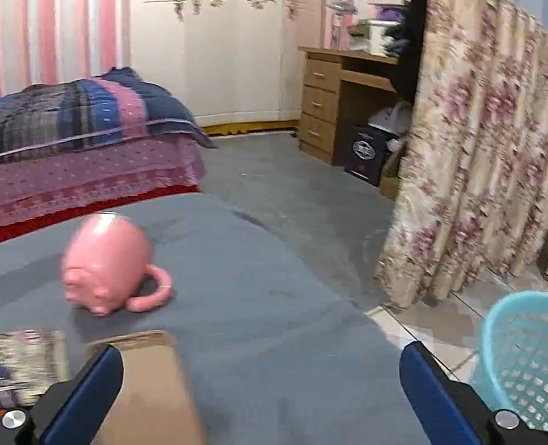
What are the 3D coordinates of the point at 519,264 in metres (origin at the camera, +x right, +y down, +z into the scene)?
(0.954, 0.138, 1.104)

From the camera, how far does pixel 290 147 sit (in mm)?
2491

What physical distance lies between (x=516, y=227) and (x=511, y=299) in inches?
36.92

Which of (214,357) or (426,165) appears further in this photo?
(426,165)

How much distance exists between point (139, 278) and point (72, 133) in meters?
0.915

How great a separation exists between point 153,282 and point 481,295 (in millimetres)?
1218

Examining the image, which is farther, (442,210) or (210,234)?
(442,210)

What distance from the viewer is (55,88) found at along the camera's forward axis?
1.736 m

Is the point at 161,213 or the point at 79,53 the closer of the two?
the point at 161,213

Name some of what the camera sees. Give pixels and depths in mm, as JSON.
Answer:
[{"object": "tan phone case", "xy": [157, 427], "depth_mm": 194}, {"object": "grey cloth-covered table", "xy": [287, 321], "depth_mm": 294}]

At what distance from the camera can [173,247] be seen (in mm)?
379

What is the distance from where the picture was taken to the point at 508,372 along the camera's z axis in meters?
0.370

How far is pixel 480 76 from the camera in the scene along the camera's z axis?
688 mm

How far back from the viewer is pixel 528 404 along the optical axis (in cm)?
35.6

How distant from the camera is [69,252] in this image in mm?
271

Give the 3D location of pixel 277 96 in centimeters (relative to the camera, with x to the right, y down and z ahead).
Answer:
(3.7, -105.1, 277.6)

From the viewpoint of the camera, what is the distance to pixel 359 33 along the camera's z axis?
2.125 meters

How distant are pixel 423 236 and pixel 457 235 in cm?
14.6
